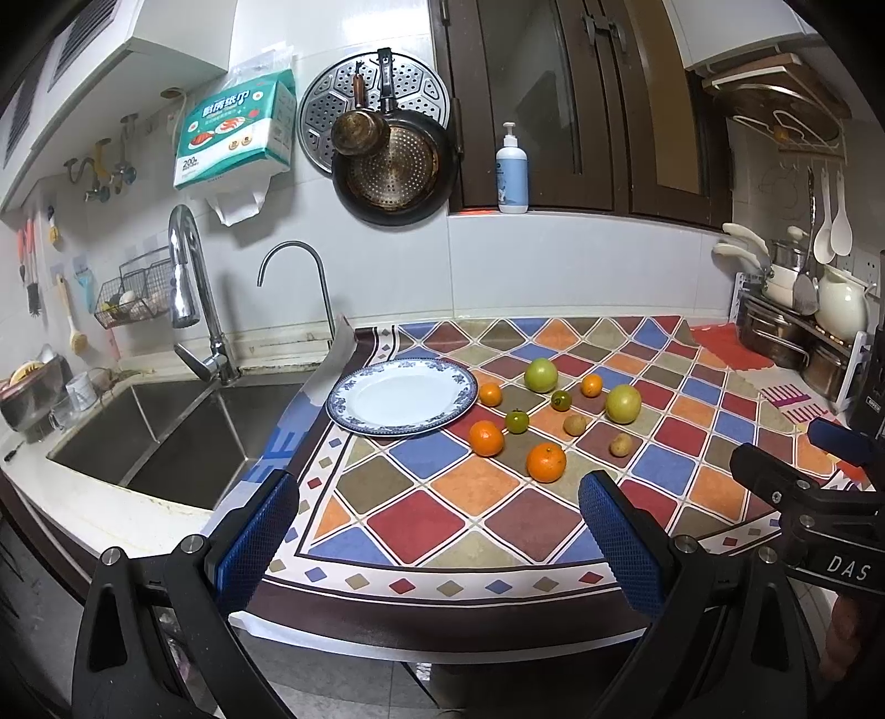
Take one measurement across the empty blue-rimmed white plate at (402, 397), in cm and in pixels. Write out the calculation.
Physical size ≈ 21.7 cm
Opposite edges: (328, 401), (477, 395)
Size in pixels = sqrt((477 - 328)^2 + (401 - 395)^2) = 149 px
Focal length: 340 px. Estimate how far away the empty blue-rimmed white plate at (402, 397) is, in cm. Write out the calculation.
Depth = focal length * physical size / size in pixels = 340 * 21.7 / 149 = 49.5 cm
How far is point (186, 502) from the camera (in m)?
0.331
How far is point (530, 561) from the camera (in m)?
0.246
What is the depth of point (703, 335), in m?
0.612
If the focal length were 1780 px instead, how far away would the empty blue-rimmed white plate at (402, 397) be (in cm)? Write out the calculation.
Depth = focal length * physical size / size in pixels = 1780 * 21.7 / 149 = 259.2 cm
